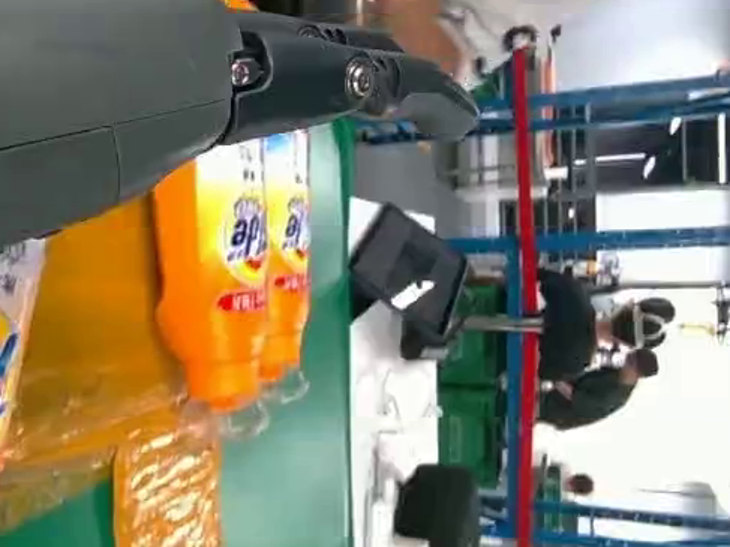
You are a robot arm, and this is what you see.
Prompt: What's the distance from my viewpoint to the point at <519, 102> in mm? Leave out the unit.
Response: 2633

Prompt: distance camera the point at <182, 348>
(in mm) Leave out the unit.
Response: 453

Prompt: I want to know how far the point at <221, 391> is from the camera. (in mm) Leave out the unit.
Response: 457

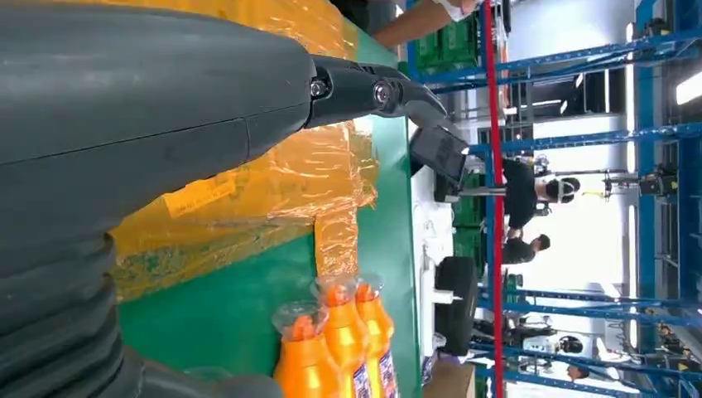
Prompt: What's the distance from my viewpoint to the point at <341, 130> in mm? Leave out the unit.
Response: 589

Prompt: distance camera the point at <317, 372>
(in mm) Leave out the unit.
Response: 397

Prompt: I want to know how far the point at <322, 330> is from the camera. (in mm) Leave out the unit.
Response: 421

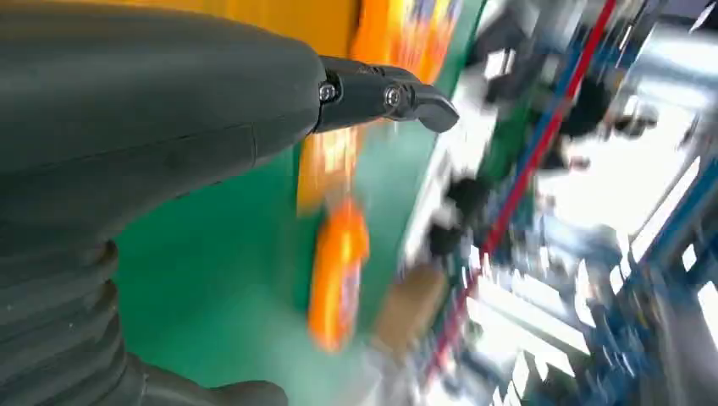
Prompt: What's the distance from my viewpoint to the point at <499, 59> in mm? Leave out the unit.
Response: 819

Prompt: distance camera the point at <452, 46>
(in mm) Leave out the unit.
Response: 697

Prompt: I want to know how far the point at <461, 65> is from the camera. (in mm) Leave out the unit.
Response: 781

